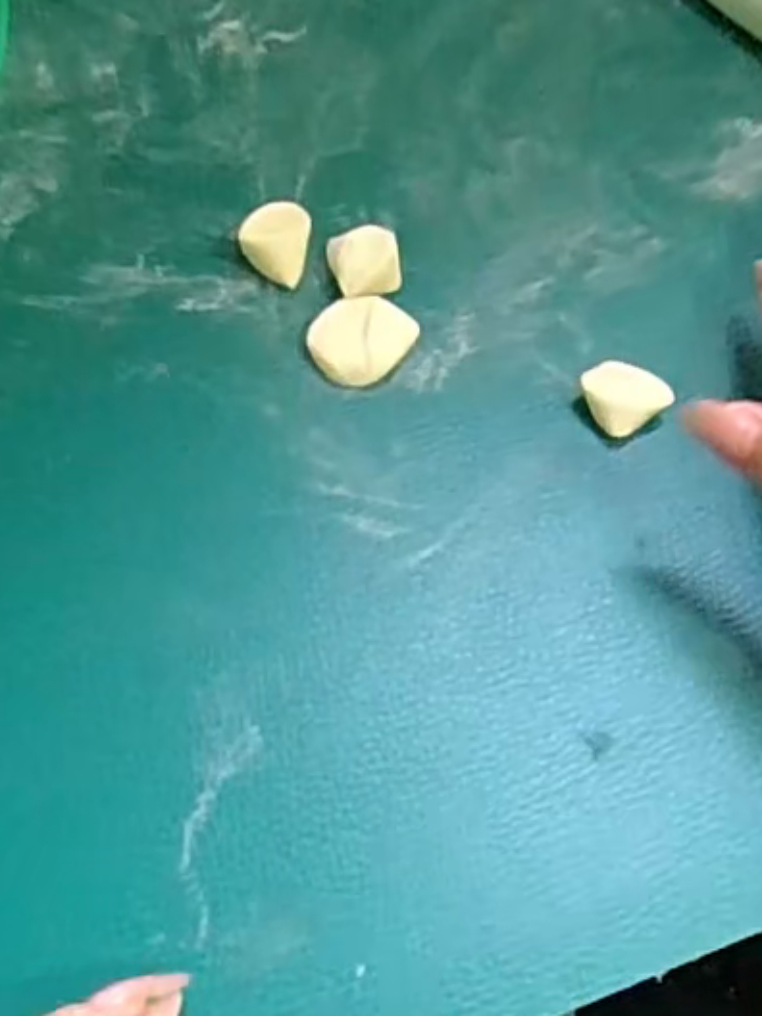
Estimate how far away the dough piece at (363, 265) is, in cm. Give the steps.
Endpoints: (326, 260), (401, 260)
Real size ~ 2.5 cm
Size in pixels = 401 - 326 = 75 px
Focal length ~ 1110 px
Depth = focal length * real size / size in pixels = 1110 * 2.5 / 75 = 37.0 cm
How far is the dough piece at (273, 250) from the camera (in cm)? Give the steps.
Endpoints: (287, 200), (287, 289)
Real size ~ 3.0 cm
Size in pixels = 289 - 200 = 89 px
Depth = focal length * real size / size in pixels = 1110 * 3.0 / 89 = 37.4 cm
